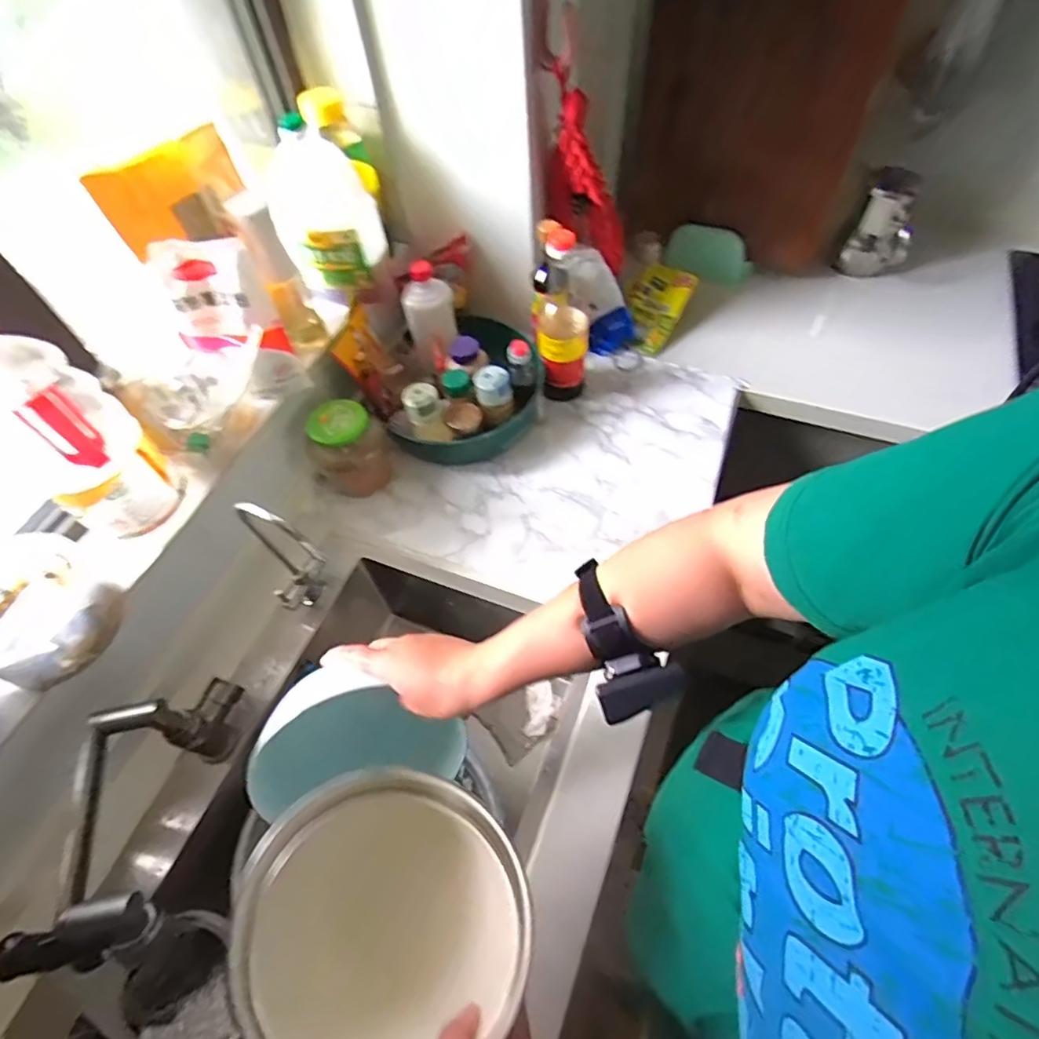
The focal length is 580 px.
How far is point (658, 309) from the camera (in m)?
1.07
